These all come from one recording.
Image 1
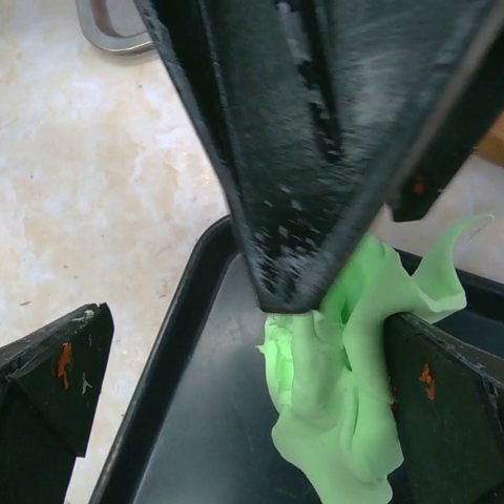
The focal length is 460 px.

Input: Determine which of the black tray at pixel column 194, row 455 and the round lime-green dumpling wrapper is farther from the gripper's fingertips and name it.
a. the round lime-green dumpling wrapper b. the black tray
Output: b
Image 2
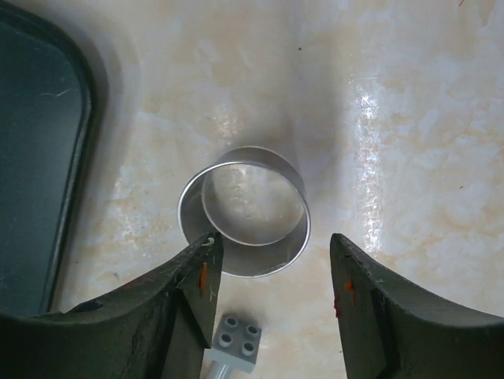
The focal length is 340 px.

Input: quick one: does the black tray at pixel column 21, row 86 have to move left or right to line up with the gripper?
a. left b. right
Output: b
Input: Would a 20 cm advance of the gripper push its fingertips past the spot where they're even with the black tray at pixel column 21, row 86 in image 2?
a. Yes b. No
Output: a
